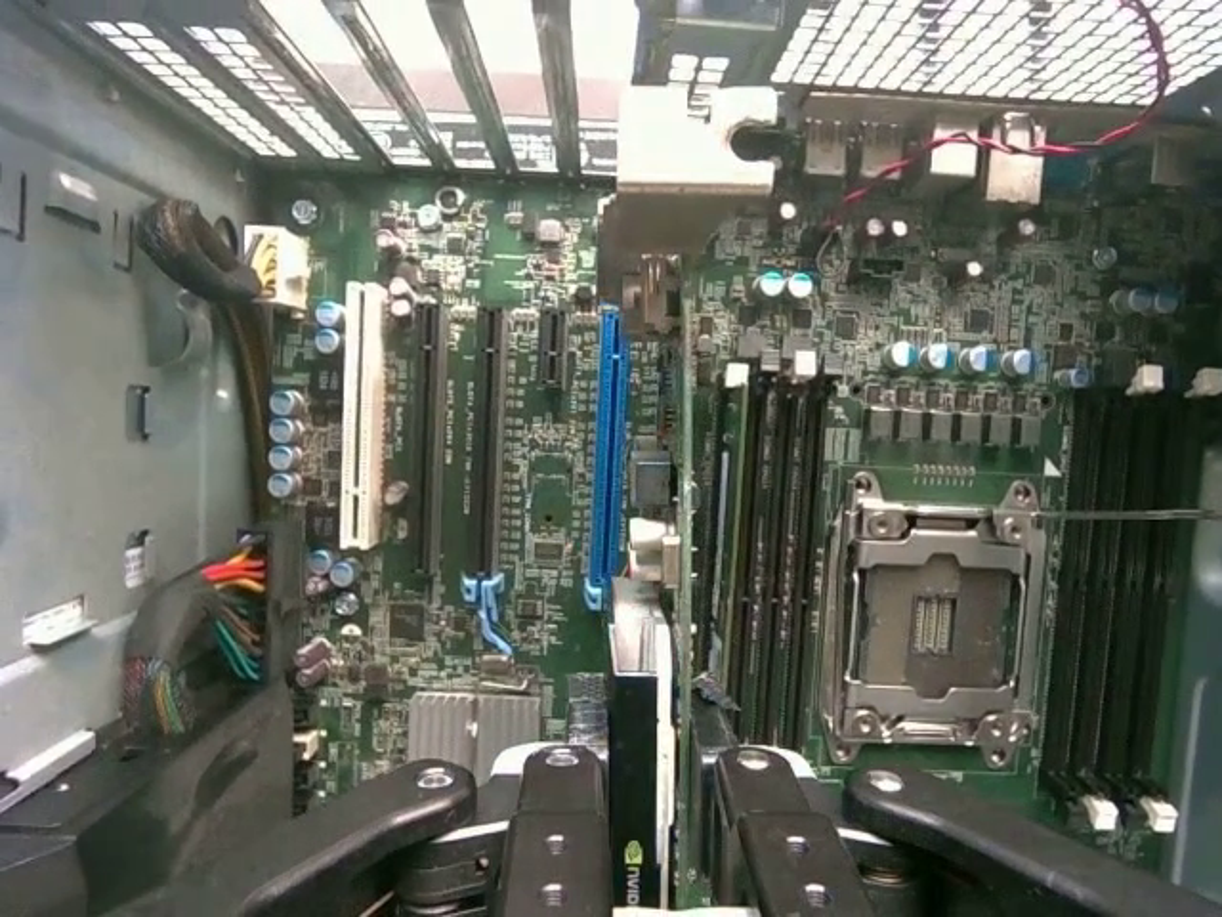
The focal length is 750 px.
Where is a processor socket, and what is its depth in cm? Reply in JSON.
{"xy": [930, 654], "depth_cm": 26.1}
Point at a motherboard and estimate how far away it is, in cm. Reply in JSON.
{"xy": [905, 402], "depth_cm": 25.6}
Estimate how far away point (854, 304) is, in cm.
25.4
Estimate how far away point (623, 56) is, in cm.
16.3
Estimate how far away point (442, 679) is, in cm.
26.1
